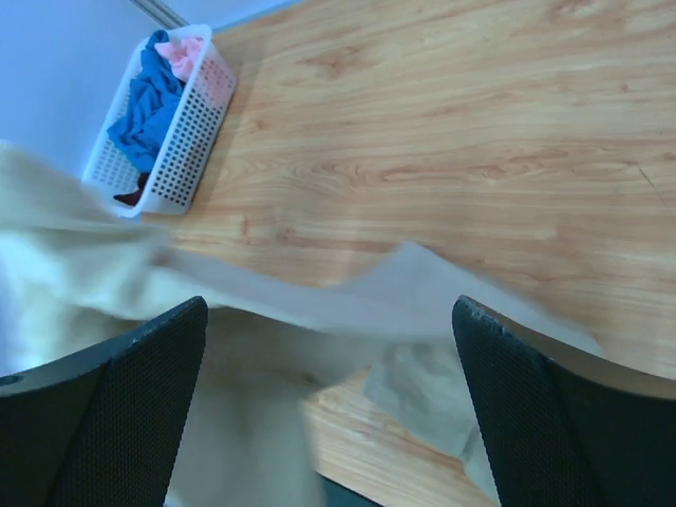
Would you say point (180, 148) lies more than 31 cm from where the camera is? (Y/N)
Y
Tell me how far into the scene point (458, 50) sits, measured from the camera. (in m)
Close to 0.503 m.
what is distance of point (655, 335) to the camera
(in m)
0.322 m from the camera.
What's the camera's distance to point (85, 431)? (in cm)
The depth is 7.7 cm.
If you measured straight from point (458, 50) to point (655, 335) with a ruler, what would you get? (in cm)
I get 37.9 cm.
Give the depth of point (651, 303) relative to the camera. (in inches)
Looks like 12.9 in.
